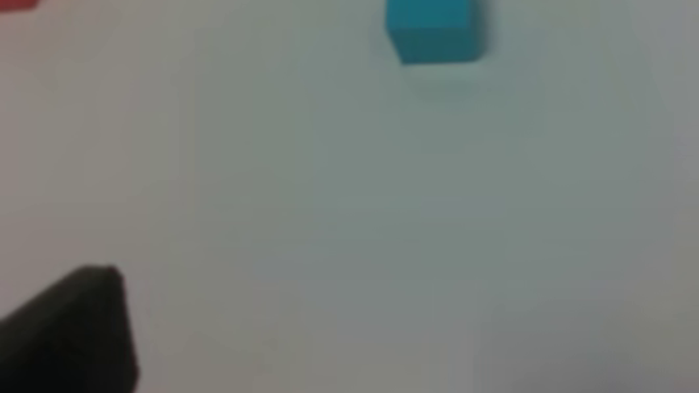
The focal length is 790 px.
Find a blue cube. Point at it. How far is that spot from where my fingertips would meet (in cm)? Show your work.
Where the fingertips would meet: at (449, 298), depth ≈ 12.0 cm
Blue cube: at (431, 24), depth ≈ 37.7 cm
Ahead = object depth − fingertip depth = 37.7 − 12.0 = 25.7 cm
Right of the fingertips ≈ 0.1 cm
Down from the fingertips ≈ -6.5 cm
Total distance = √(ahead² + right² + down²) = √(25.7² + 0.1² + (-6.5)²) = 26.5 cm
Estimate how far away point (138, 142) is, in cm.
41.6
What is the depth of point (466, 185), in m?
0.373
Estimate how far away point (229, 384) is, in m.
0.347
